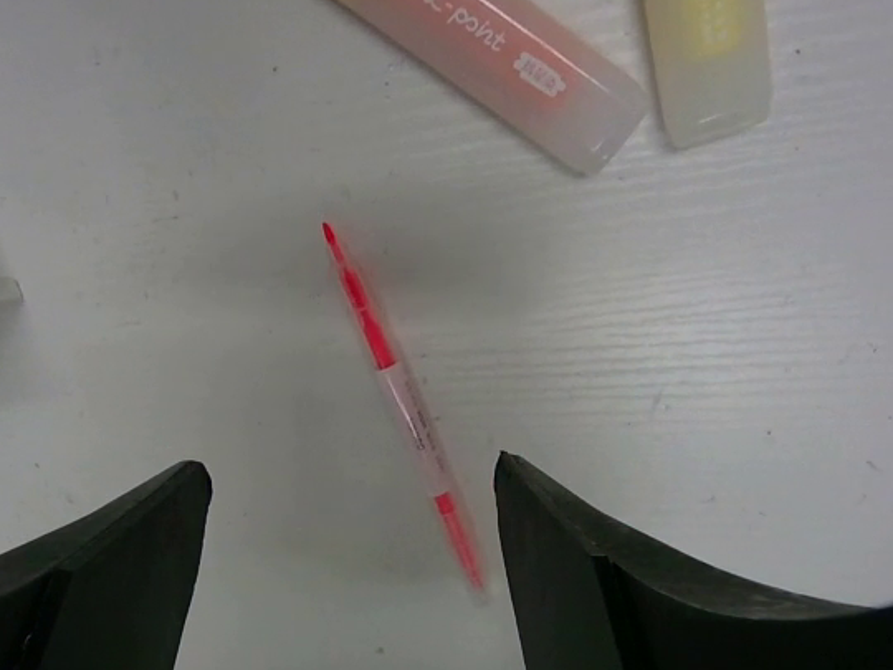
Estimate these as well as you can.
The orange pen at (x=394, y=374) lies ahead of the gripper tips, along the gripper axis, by 51 millimeters.
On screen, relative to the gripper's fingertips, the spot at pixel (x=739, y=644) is lower.
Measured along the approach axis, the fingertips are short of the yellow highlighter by 73 millimeters.
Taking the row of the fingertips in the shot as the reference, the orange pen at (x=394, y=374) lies above it.
